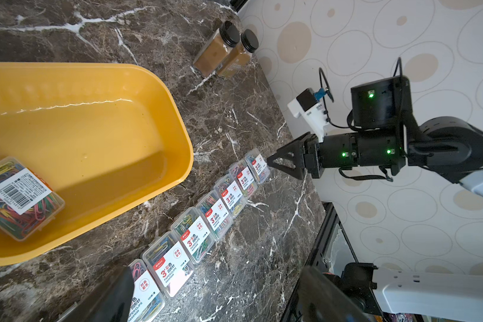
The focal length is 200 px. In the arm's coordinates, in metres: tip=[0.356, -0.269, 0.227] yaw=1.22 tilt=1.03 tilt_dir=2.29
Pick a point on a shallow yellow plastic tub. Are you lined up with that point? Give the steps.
Shallow yellow plastic tub: at (88, 123)
Spot straight below the gripper: (110, 260)
Error right in the image ≈ -0.058 m
Error up in the image ≈ 0.162 m
Image right, in the arm's axes = (cos(yaw), sin(yaw)) = (cos(1.22), sin(1.22)) = (0.344, 0.939)
Image up, in the arm's axes = (-sin(yaw), cos(yaw)) = (-0.939, 0.344)
Move = error right * image right + error up * image up = -0.058 * (0.344, 0.939) + 0.162 * (-0.939, 0.344) = (-0.172, 0.001) m
New position = tip + move = (0.356, -0.269) + (-0.172, 0.001) = (0.184, -0.268) m
Length of the move = sqrt((-0.172)^2 + 0.001^2) = 0.172 m
Lined up (within 0.02 m)? 0.172 >= 0.02, so no
